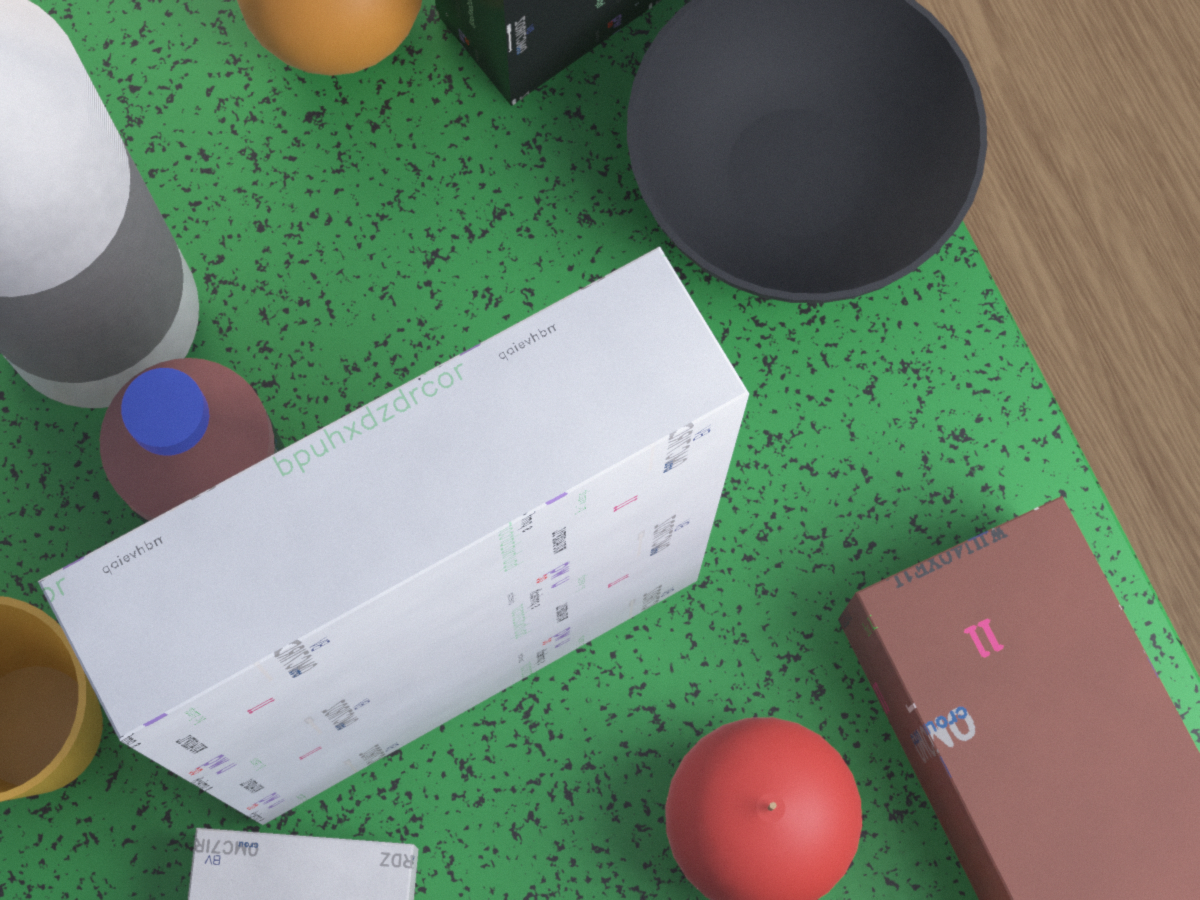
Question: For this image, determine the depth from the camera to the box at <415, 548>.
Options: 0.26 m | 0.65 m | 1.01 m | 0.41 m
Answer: 0.65 m

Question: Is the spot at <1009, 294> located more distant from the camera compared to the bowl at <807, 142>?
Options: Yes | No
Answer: Yes

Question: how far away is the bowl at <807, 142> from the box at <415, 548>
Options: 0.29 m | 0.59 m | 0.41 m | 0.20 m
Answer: 0.41 m

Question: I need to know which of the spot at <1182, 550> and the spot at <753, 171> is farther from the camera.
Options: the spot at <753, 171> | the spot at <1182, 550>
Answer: the spot at <1182, 550>

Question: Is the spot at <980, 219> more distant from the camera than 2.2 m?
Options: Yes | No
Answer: No

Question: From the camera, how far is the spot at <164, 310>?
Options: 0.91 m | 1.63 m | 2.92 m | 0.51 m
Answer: 0.91 m

